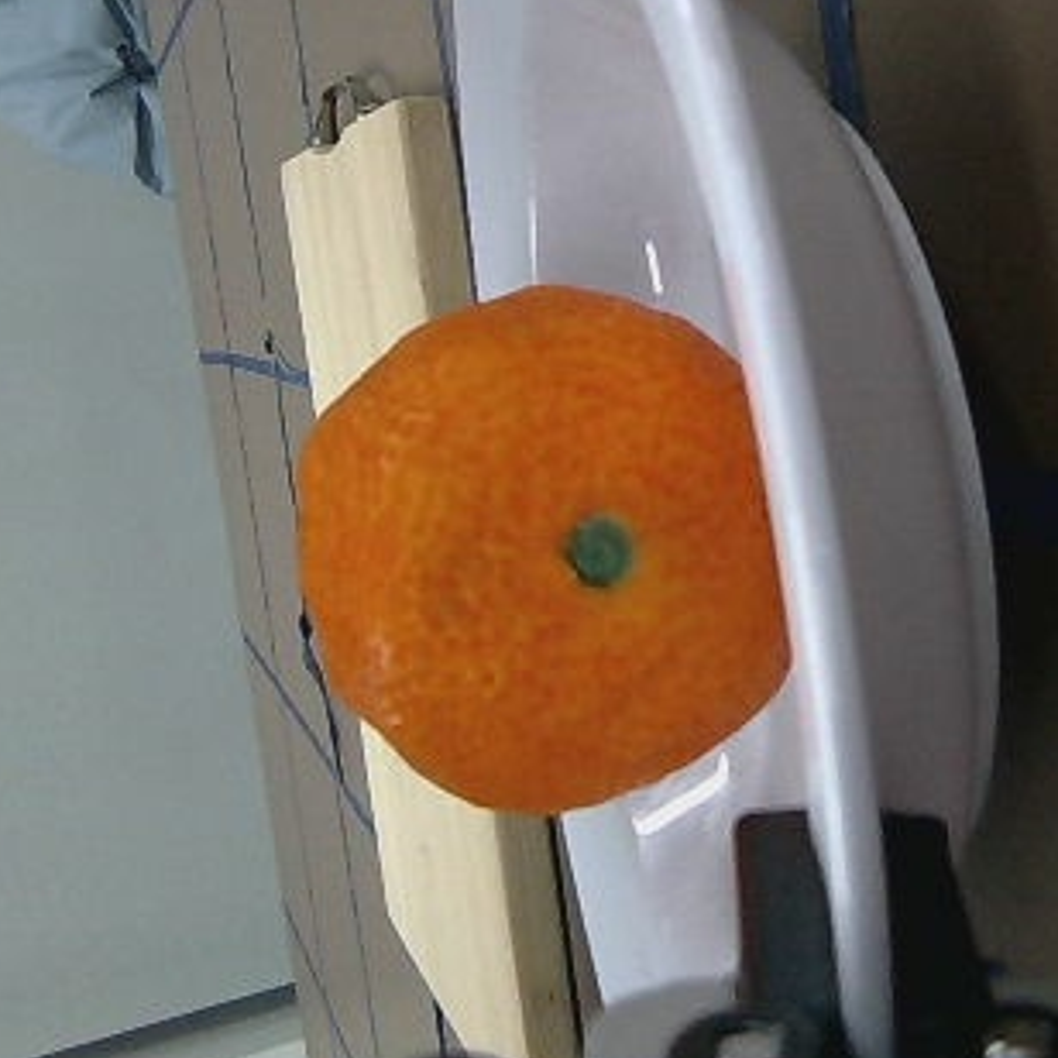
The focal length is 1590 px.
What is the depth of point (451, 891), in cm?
55.5
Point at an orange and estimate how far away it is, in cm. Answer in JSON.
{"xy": [544, 599], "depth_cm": 16.3}
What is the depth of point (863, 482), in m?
0.17
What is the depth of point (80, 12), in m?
1.75
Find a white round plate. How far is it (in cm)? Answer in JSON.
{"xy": [657, 159], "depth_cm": 23.8}
